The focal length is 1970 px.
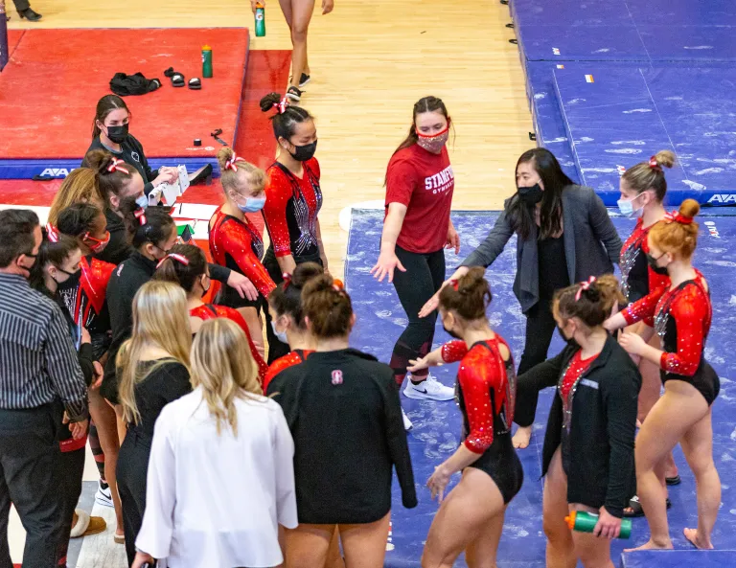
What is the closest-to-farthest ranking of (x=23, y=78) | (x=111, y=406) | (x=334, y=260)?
(x=111, y=406), (x=334, y=260), (x=23, y=78)

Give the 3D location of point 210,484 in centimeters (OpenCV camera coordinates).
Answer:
(-48, 61, 599)

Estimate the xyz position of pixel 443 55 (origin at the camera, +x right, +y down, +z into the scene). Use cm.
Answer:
(78, -237, 2036)

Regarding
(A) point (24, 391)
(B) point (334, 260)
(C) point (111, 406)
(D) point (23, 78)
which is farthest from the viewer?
(D) point (23, 78)

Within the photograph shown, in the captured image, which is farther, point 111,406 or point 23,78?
point 23,78

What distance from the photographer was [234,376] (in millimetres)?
5996

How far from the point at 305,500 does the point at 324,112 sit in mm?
11780

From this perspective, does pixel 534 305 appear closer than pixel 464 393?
No

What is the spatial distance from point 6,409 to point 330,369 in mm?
1439

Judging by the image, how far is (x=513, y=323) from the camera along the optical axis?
11305 millimetres

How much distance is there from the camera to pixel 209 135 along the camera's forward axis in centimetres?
1567

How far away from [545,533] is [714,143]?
8.02m

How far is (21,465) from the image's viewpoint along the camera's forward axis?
23.6ft

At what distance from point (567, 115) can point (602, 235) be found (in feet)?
23.7

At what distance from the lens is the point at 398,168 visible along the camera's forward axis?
29.8 feet

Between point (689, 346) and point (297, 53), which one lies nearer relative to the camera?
point (689, 346)

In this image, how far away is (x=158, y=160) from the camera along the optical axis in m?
14.9

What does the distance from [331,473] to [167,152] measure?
8.91 meters

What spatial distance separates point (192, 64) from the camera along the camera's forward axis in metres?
18.4

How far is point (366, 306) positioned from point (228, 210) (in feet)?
9.33

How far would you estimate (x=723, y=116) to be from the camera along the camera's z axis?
15719mm

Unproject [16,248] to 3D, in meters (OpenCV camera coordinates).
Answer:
(-1.24, -0.12, 6.92)

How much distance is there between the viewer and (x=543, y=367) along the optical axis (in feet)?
24.2
